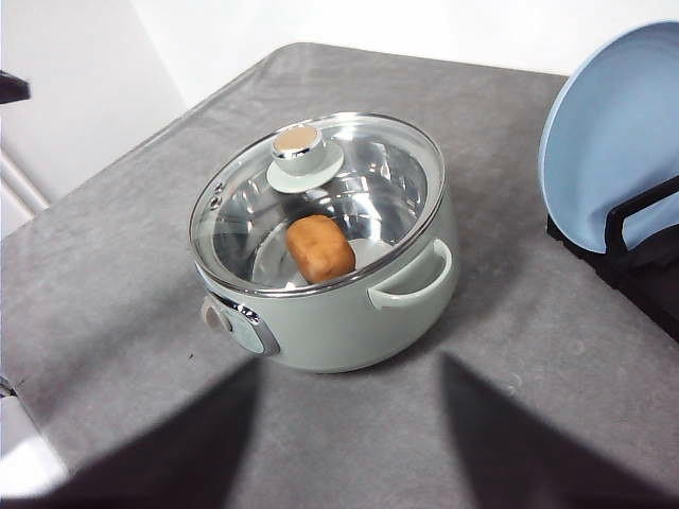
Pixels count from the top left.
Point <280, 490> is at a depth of 40.0 centimetres.
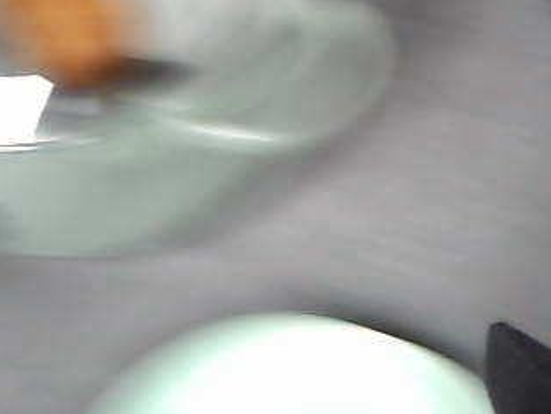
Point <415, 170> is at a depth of 40.0 centimetres.
